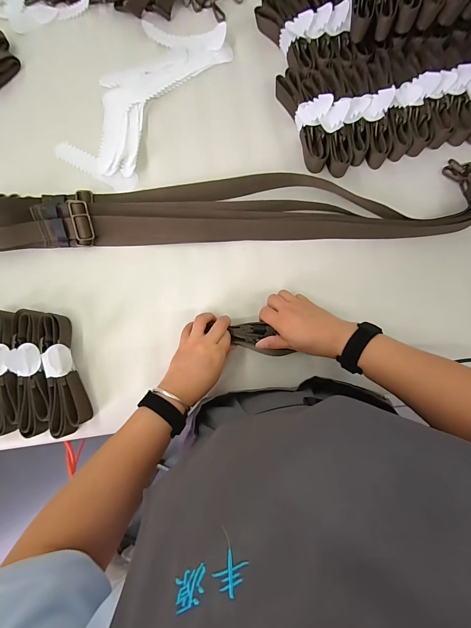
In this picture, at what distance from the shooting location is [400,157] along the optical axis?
53.4 centimetres

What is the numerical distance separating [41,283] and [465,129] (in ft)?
2.579

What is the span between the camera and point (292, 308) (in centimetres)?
44.3

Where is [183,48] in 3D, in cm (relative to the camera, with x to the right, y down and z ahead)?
(-10.5, -53.5, 59.9)

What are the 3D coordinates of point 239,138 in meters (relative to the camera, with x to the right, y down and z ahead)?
(0.009, -0.334, 0.564)

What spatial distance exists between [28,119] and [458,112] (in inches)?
31.68

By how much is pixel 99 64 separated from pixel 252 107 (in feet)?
1.106

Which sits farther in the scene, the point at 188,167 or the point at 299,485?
the point at 188,167

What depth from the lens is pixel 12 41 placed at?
0.613m

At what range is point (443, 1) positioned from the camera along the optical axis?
0.499 meters

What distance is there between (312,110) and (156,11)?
0.412m

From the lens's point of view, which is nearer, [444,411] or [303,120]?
[444,411]

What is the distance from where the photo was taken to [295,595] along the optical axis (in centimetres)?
13.9

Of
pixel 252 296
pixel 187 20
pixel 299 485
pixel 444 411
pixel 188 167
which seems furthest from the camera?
pixel 187 20

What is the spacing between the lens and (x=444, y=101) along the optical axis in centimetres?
51.2

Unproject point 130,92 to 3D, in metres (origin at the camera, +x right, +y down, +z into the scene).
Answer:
(-0.204, -0.432, 0.579)

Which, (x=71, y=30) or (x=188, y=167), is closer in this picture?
(x=188, y=167)

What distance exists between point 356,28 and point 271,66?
156 millimetres

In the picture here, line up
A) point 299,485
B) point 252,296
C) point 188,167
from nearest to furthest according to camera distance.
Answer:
1. point 299,485
2. point 252,296
3. point 188,167

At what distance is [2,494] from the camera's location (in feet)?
5.188

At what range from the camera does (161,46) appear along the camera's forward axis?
61.2cm

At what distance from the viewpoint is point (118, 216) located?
21.11 inches

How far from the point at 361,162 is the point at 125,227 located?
449mm
